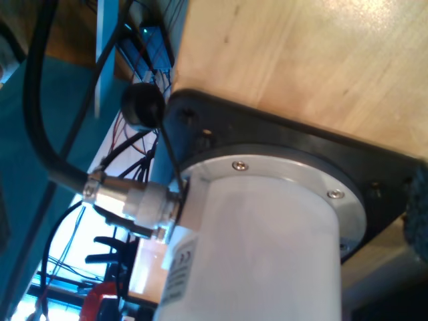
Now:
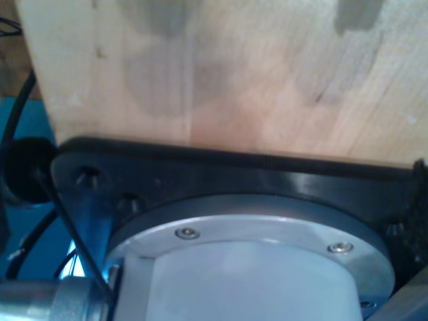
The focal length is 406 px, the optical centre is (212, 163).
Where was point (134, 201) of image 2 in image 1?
[208, 140]
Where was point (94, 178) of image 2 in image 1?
[190, 118]
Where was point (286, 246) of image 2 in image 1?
[301, 187]
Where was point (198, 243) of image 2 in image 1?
[243, 174]
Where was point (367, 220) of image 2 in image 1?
[356, 181]
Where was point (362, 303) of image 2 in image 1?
[340, 245]
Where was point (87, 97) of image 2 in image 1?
[206, 64]
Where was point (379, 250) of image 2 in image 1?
[360, 202]
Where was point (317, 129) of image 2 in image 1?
[339, 112]
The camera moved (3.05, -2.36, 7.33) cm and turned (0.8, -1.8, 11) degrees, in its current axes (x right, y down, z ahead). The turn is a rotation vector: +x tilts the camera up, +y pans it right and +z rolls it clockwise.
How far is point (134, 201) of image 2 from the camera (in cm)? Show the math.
Match in image 1: (208, 140)
Lens distortion: small
With the camera's turn undone = (208, 140) rotated by (-0.8, 1.8, -11) degrees = (217, 146)
Disparity in x = 217 - 134 = 83 px
Pixels from centre = 217 - 212 = 5 px
Depth = (focal length × move right - pixels from centre × move ahead) / disparity = (406 × 3.05 - 5 × 7.33) / 83 = (1238.3 - 36.65) / 83 = 1201.65 / 83 = 14.5 cm
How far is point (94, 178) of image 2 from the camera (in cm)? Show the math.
Match in image 1: (190, 118)
Lens distortion: small
With the camera's turn undone = (190, 118) rotated by (-0.8, 1.8, -11) degrees = (195, 128)
Disparity in x = 195 - 94 = 101 px
Pixels from centre = 195 - 212 = -17 px
Depth = (focal length × move right - pixels from centre × move ahead) / disparity = (406 × 3.05 - (-17) × 7.33) / 101 = (1238.3 - (-124.61)) / 101 = 1362.91 / 101 = 13.5 cm
